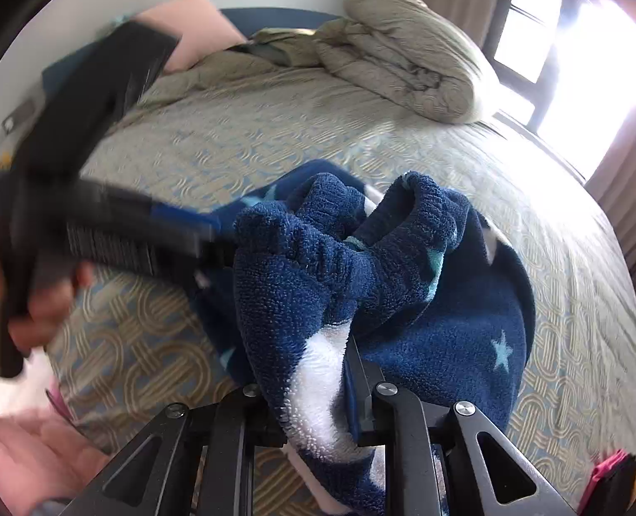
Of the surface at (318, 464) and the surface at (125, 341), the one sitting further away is the surface at (125, 341).
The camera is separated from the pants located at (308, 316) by 3.4 inches.
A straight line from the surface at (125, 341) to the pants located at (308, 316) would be 8.2 inches long.
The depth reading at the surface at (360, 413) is 2.8 inches.
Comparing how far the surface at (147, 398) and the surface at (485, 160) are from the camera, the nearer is the surface at (147, 398).
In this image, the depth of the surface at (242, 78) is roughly 25.3 inches.
